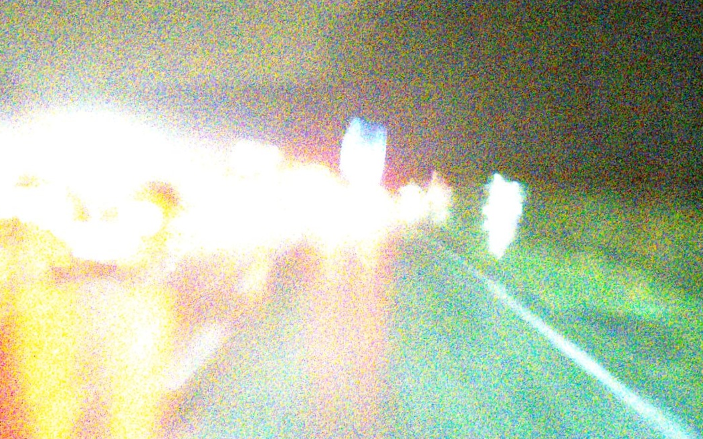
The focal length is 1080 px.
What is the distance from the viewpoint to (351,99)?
70070 millimetres

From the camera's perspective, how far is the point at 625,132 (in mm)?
25108

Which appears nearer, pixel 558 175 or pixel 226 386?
pixel 226 386

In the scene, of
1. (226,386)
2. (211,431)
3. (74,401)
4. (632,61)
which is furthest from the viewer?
(632,61)

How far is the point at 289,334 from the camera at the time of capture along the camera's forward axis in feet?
34.3

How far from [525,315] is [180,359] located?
479 cm

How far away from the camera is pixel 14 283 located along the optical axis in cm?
1425

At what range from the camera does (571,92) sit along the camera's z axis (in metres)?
36.8

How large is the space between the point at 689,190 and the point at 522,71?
2058 cm

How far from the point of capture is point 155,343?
391 inches

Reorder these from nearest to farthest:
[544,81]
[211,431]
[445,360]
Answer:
[211,431] → [445,360] → [544,81]

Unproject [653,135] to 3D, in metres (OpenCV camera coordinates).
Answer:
(6.80, -1.80, 23.96)

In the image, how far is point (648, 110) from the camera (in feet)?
87.1

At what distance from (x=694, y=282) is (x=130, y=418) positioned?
1215 cm

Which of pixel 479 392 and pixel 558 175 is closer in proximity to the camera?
pixel 479 392

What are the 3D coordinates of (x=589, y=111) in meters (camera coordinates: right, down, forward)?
(6.04, -2.62, 27.07)

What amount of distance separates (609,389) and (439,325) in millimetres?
3605

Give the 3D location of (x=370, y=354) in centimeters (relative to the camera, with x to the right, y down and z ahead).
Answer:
(16, 111, 940)

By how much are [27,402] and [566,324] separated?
5.90m

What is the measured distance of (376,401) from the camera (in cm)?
744

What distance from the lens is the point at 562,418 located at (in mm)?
6882

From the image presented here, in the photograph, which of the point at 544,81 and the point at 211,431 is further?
the point at 544,81

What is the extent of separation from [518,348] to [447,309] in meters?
2.60
